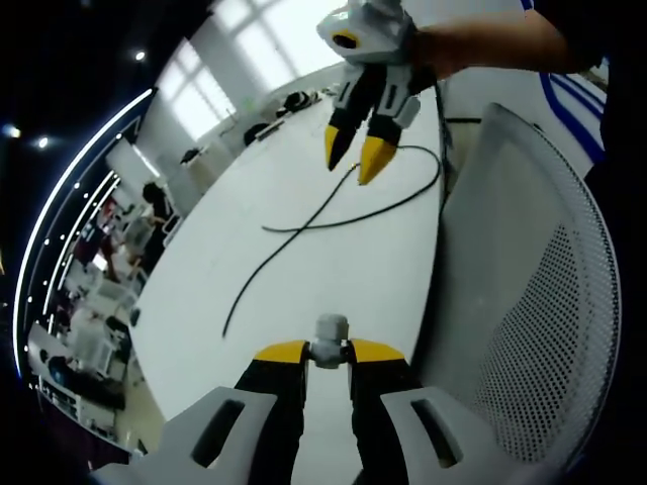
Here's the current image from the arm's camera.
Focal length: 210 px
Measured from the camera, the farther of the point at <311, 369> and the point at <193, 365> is the point at <193, 365>.
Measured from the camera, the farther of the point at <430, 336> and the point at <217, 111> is the point at <217, 111>.
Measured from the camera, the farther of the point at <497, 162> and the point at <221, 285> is the point at <221, 285>.
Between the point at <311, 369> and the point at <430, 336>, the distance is eighteen centimetres.
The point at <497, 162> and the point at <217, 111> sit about three hundred fifty-five centimetres from each other.
